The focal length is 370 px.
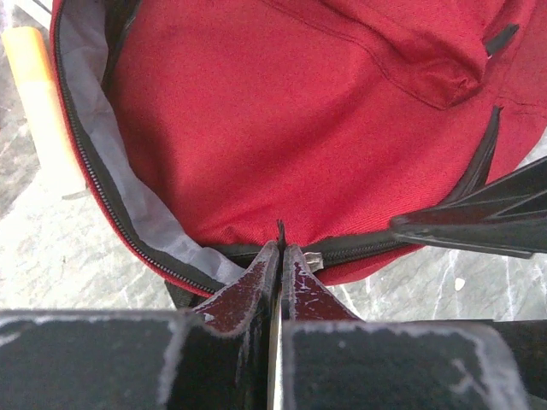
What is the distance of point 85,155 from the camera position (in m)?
0.169

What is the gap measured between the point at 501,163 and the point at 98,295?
30.5 centimetres

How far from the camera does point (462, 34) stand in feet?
0.791

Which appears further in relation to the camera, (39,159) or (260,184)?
(39,159)

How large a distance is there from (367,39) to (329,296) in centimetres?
21.3

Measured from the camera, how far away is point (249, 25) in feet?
0.813

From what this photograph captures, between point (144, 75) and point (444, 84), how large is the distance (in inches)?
8.14

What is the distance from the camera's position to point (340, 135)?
253mm

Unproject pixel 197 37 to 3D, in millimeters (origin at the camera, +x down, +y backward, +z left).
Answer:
(-110, -245, 49)

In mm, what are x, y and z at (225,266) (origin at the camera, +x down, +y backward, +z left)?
(31, -188, 24)

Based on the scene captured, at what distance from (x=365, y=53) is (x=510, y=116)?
12.5 cm

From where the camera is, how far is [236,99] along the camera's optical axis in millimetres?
236

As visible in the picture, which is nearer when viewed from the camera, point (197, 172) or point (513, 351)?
point (513, 351)

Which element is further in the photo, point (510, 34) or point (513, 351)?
point (510, 34)

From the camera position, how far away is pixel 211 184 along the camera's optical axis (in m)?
0.229

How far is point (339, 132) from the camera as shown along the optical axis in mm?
253

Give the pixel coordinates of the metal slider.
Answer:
(312, 260)

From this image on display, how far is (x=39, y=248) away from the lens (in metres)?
0.265
